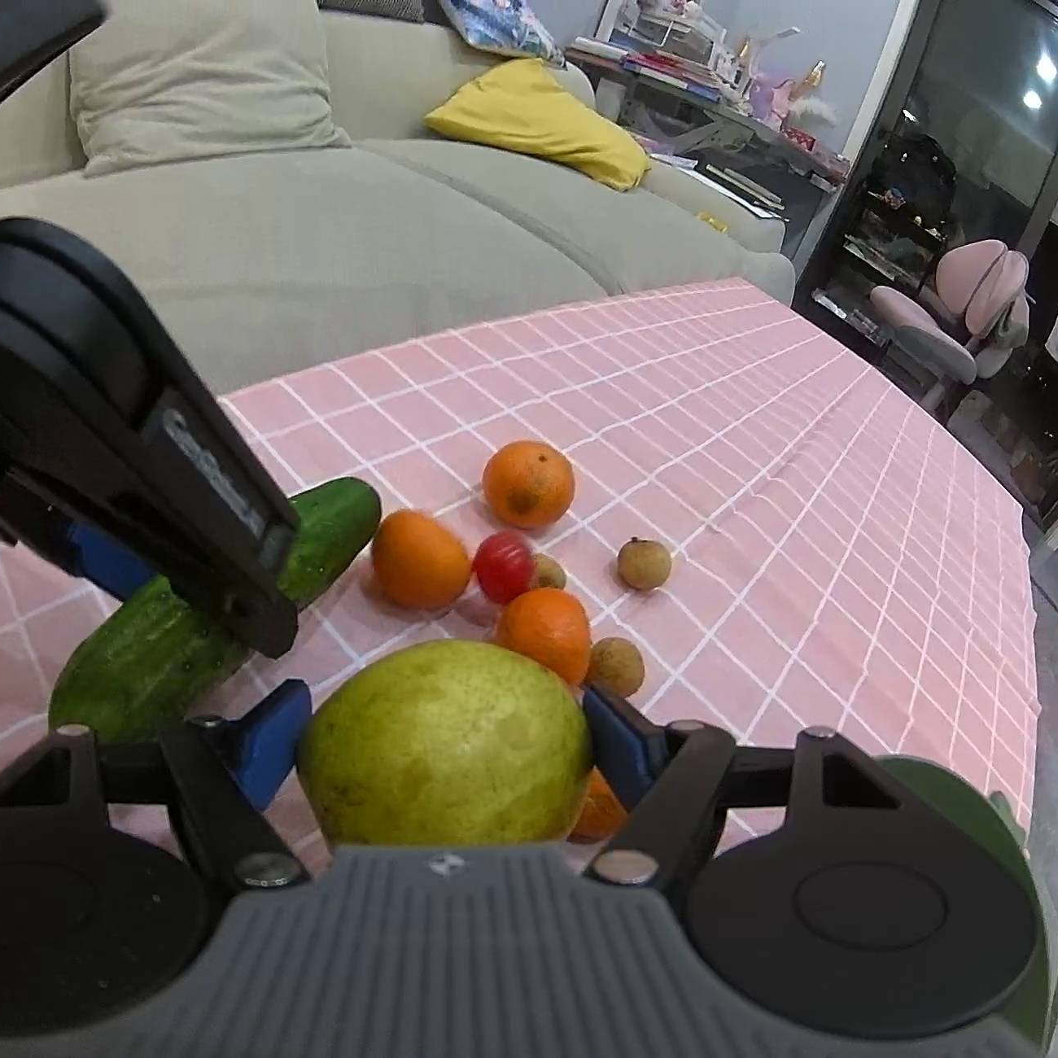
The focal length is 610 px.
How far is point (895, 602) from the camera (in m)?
0.364
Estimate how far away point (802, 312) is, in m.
2.122
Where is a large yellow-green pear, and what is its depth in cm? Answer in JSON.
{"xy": [446, 745], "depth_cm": 10.3}
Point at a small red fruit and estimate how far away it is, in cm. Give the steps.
Pixel: (504, 566)
Opposite edges: (477, 584), (529, 548)
Apparent size = sqrt((529 - 477)^2 + (584 - 548)^2) = 63 px
Physical size ≈ 2.6 cm
Depth = focal length * physical size / apparent size = 610 * 2.6 / 63 = 25.2 cm
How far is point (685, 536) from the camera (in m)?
0.345
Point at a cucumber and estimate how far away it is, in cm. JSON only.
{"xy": [148, 661], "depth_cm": 14.7}
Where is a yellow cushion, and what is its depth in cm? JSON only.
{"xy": [538, 122], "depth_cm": 101.5}
